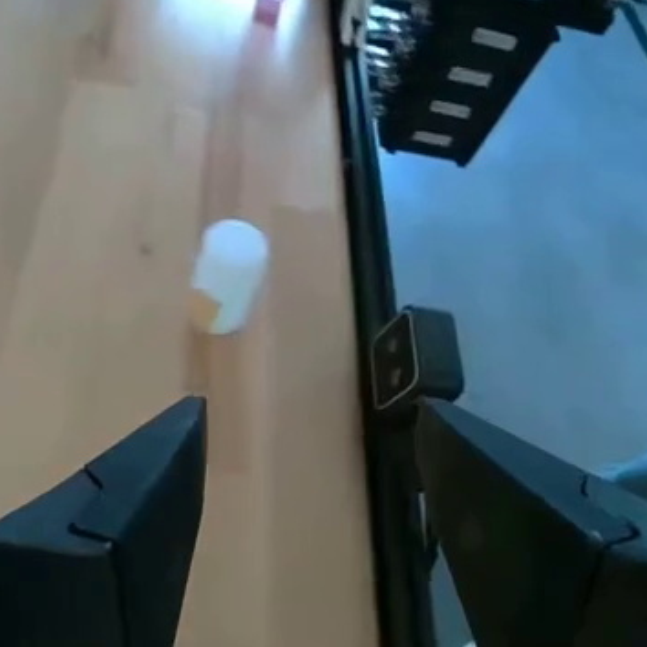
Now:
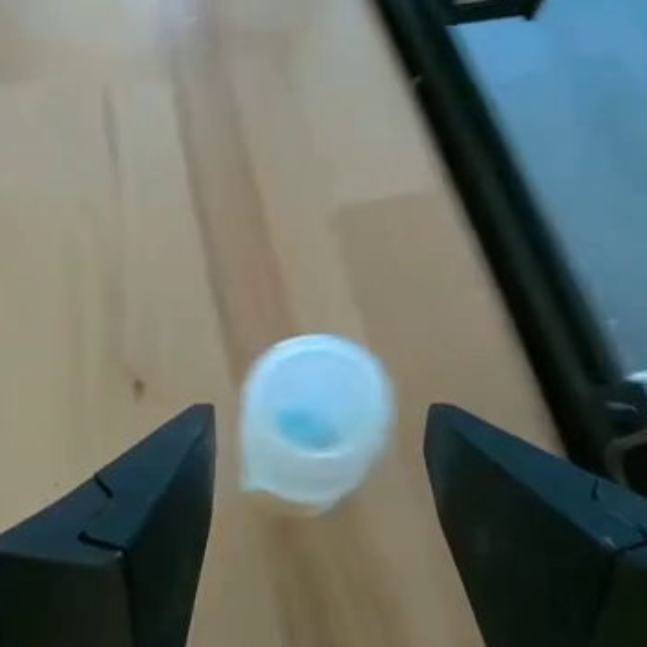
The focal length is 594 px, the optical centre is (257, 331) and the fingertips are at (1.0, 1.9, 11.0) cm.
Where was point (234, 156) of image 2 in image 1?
[233, 163]
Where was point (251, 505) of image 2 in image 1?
[184, 314]
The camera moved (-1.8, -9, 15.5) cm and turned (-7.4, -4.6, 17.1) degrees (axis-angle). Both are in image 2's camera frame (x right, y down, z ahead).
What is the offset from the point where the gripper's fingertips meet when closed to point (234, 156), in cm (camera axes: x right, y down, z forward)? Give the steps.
Match in image 1: (233, 163)
Lens distortion: small
Corrected for the turn = (233, 163) rotated by (7.4, 4.6, -17.1) degrees = (218, 87)
Shift in y = 87 - 156 = -69 px
Pixels from centre = 87 - 331 = -244 px
Depth = (focal length * move down - pixels from centre * move ahead) / shift = (594 * (-9) - (-244) * 15.5) / (-69) = (-5346 - (-3782)) / (-69) = -1564 / (-69) = 22.7 cm
Right of the camera = (x - centre x) * depth / focal length = (234 - 257) * 22.7 / 594 = -0.9 cm
Down from the camera = (y - centre y) * depth / focal length = (156 - 331) * 22.7 / 594 = -6.7 cm
Offset = (right, down, depth) - fingertips = (-0.9, -6.7, 22.7) - (1.0, 1.9, 11.0) = (-1.9, -8.6, 11.7) cm
Would closing now pinch that exact spot? no
